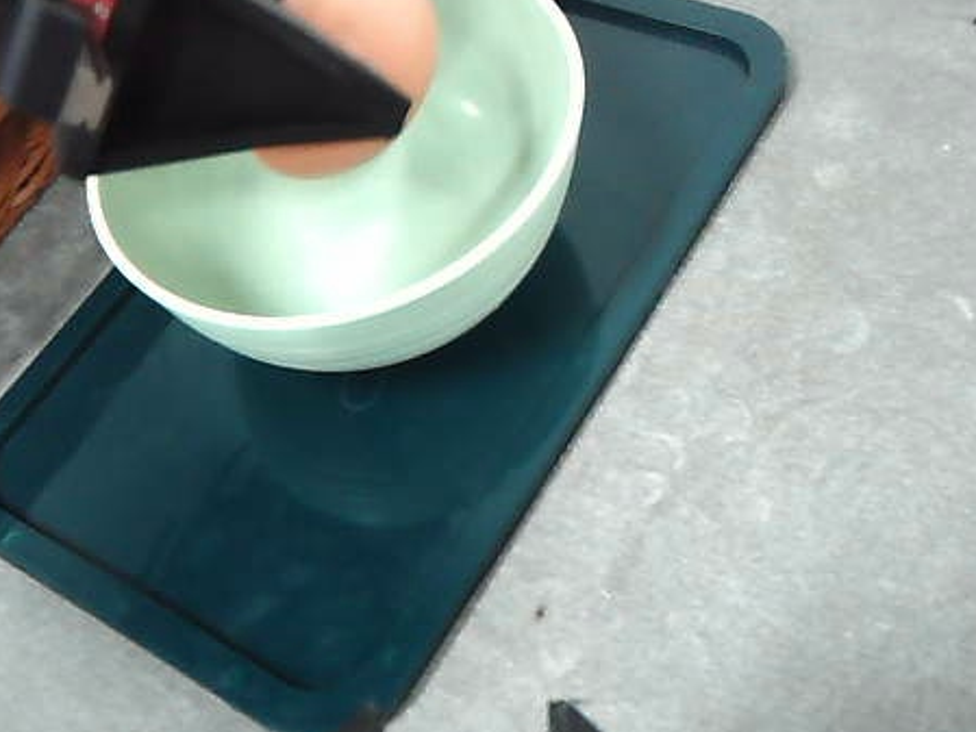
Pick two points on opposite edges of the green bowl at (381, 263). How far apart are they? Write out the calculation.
True span ≈ 11.7 cm
Edges: (175, 316), (584, 77)
Span in pixels = √((584 − 175)² + (316 − 77)²) = 474 px
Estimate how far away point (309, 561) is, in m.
0.27
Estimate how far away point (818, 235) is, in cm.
29.0
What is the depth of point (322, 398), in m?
0.29
